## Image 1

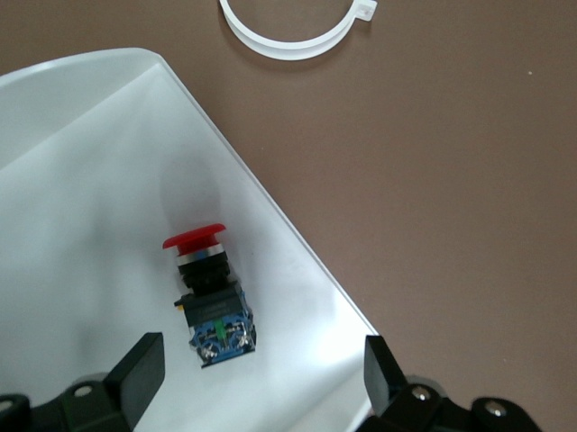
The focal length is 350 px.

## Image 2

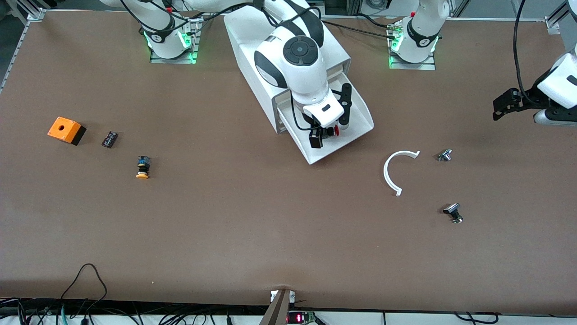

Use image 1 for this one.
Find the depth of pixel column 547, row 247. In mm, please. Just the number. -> 385
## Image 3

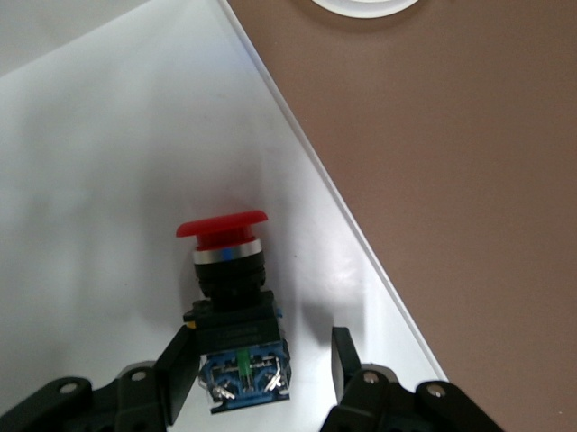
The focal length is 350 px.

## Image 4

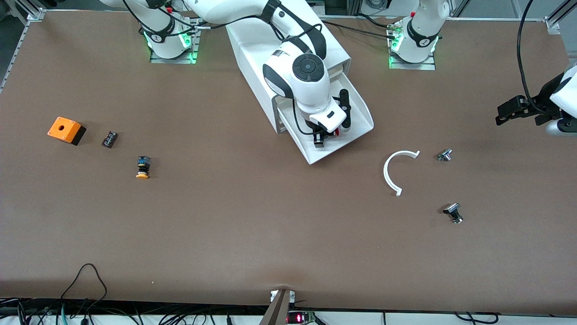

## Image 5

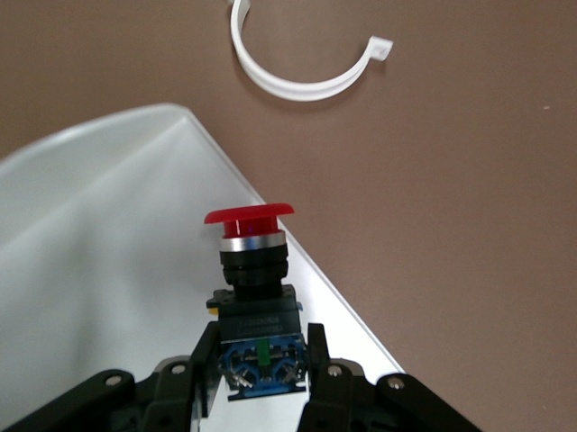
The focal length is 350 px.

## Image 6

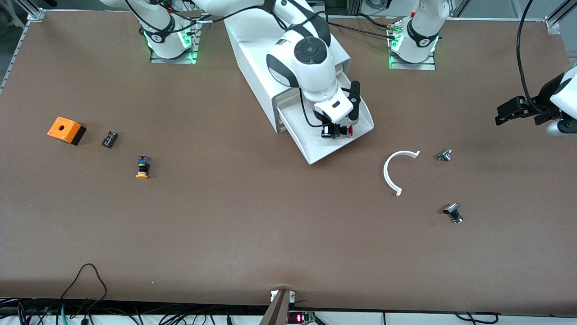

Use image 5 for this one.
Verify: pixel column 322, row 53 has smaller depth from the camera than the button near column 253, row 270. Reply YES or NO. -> NO.
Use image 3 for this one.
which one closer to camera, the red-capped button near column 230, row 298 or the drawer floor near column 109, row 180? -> red-capped button
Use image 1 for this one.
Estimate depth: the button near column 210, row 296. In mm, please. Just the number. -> 200
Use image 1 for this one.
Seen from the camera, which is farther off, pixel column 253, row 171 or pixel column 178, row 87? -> pixel column 253, row 171
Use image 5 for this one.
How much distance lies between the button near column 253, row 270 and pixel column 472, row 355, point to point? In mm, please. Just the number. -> 319
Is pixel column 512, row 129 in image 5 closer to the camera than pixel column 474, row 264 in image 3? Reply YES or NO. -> NO.
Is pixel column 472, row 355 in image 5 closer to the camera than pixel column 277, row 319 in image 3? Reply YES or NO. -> NO.
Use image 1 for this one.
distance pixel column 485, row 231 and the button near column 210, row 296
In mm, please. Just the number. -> 322
